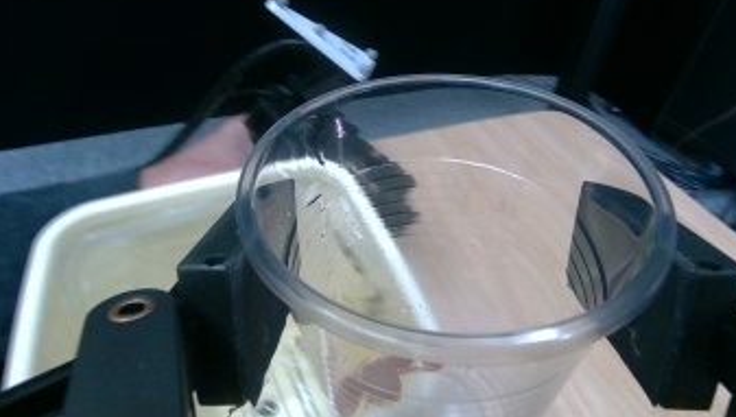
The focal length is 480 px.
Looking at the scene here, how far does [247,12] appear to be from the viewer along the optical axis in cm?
107.3

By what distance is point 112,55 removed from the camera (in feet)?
3.436

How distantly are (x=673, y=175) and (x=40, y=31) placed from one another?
1709mm

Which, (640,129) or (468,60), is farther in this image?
(640,129)

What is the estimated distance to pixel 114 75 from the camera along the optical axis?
1077 mm

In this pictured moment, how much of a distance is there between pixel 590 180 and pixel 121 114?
124.4 centimetres

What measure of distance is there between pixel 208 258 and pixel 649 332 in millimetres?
72

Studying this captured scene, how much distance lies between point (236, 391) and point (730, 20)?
152.1 cm

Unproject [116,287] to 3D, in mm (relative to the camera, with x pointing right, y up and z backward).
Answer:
(-139, -43, -269)

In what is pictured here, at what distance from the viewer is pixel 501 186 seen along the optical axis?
13.2 centimetres

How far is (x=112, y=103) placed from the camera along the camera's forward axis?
112.0 cm

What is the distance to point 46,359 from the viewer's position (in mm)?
203

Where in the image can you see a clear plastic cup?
[450,282]

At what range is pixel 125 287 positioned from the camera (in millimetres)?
272

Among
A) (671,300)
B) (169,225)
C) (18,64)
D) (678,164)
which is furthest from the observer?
(678,164)

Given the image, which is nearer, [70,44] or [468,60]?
[70,44]

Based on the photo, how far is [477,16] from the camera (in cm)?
126.7

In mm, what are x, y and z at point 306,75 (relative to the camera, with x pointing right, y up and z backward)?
(-41, 91, -324)
